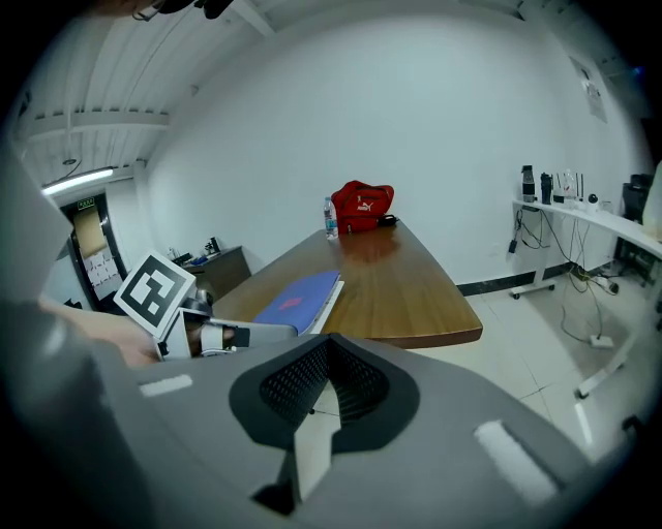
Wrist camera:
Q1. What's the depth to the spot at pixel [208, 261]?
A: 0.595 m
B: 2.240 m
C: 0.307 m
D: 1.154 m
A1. D

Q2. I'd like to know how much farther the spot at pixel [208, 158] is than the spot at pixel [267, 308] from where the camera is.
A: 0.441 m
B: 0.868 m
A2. B

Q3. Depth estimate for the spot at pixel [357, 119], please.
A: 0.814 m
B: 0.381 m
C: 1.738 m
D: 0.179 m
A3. A

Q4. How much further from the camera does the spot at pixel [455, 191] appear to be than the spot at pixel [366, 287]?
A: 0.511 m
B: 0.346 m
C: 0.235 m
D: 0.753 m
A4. A

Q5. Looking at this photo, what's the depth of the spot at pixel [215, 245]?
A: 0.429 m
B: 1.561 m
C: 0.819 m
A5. B

